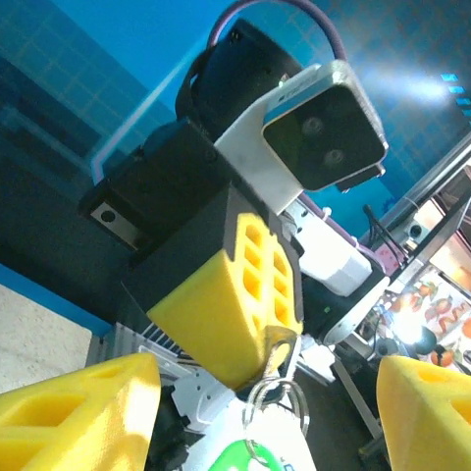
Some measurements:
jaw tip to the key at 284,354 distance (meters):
0.03
